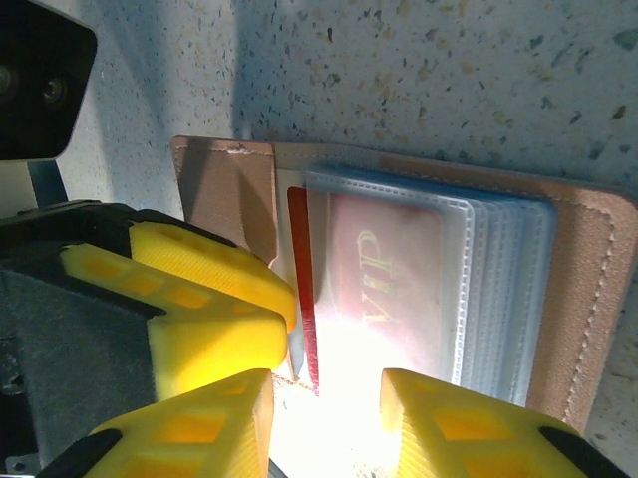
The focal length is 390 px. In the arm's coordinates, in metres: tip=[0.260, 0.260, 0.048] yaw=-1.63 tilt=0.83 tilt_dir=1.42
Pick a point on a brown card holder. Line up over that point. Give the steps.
Brown card holder: at (224, 176)
Where the gripper would land: (388, 346)
Error right in the picture ≈ -0.093 m
Error up in the picture ≈ 0.033 m
Picture right, in the arm's axes = (cos(yaw), sin(yaw)) = (cos(-1.63), sin(-1.63)) = (-0.059, -0.998)
Picture up, in the arm's axes = (-sin(yaw), cos(yaw)) = (0.998, -0.059)
Move = error right × picture right + error up × picture up = -0.093 × (-0.059, -0.998) + 0.033 × (0.998, -0.059) = (0.038, 0.091) m
Target = tip + move = (0.260, 0.260) + (0.038, 0.091) = (0.298, 0.351) m
Distance to move = √(0.038² + 0.091²) = 0.099 m
Lined up to begin with (within 0.02 m)? 0.099 ≥ 0.02, so no
